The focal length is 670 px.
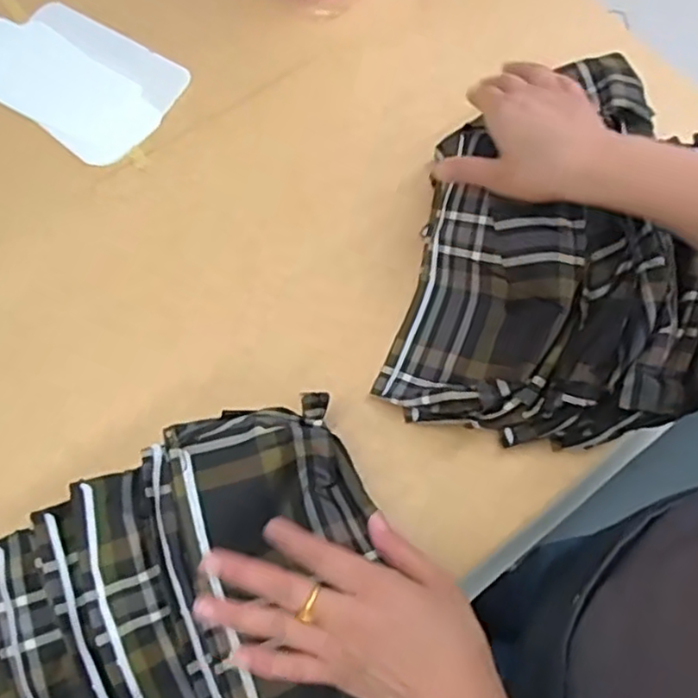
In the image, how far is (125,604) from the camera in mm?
426

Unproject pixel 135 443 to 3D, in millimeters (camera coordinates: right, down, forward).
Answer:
(-165, 73, 515)

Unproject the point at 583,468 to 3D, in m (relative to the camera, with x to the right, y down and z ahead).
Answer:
(0.181, 0.092, 0.515)

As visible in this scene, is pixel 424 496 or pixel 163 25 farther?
pixel 163 25

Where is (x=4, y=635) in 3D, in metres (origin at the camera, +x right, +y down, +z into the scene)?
(-0.215, 0.179, 0.417)

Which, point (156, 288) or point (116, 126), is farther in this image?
point (116, 126)

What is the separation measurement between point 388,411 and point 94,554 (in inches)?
9.10

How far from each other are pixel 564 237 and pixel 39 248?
1.425ft

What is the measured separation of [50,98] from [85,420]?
0.315m

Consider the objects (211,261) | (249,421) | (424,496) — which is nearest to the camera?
(249,421)

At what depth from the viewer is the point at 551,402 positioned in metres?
0.477

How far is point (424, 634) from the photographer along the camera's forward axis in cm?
36.4

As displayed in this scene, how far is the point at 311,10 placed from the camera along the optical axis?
665mm

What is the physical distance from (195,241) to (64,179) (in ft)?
0.471

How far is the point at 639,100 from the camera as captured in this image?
0.584 metres

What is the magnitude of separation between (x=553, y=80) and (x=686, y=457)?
14.51 inches

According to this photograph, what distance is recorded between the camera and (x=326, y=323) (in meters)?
0.551

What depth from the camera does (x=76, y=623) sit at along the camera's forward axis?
0.421 m

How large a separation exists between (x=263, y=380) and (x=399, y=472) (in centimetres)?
12.9

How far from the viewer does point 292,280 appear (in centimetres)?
56.2

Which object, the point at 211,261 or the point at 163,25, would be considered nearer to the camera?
the point at 211,261

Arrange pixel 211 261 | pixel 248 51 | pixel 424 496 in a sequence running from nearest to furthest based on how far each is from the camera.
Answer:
pixel 424 496 → pixel 211 261 → pixel 248 51

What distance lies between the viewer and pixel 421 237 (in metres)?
0.583
